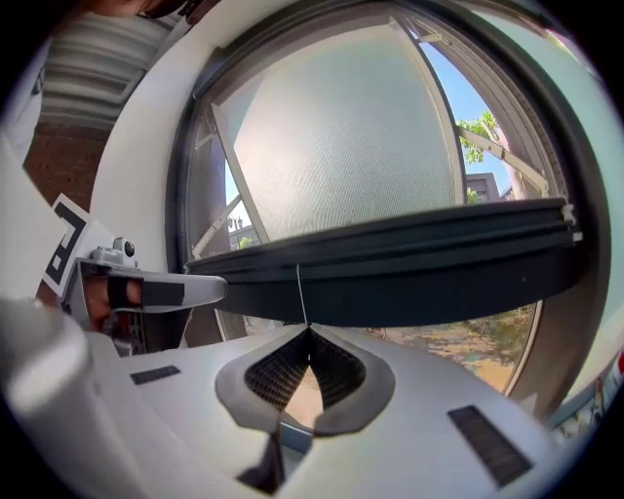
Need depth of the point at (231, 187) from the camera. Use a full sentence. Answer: Looking through the camera, the point at (231, 187) is about 57.7 centimeters away.
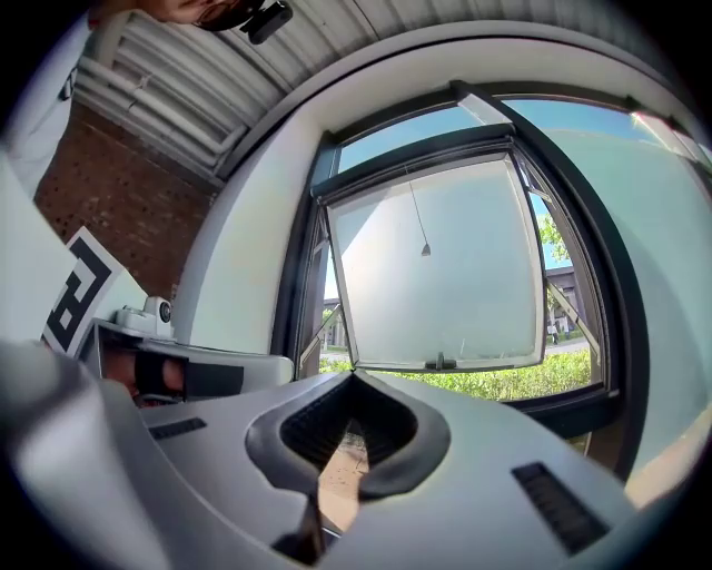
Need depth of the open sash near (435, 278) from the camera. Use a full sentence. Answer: Looking through the camera, the open sash near (435, 278) is about 59.3 centimeters away.
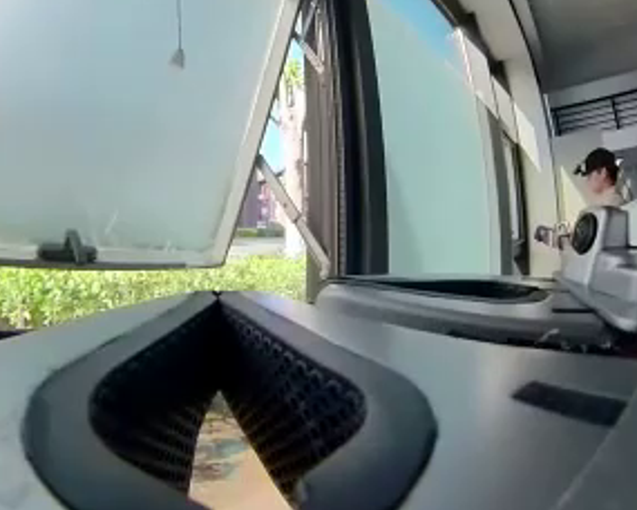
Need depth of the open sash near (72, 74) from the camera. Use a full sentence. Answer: Looking through the camera, the open sash near (72, 74) is about 41.9 centimeters away.
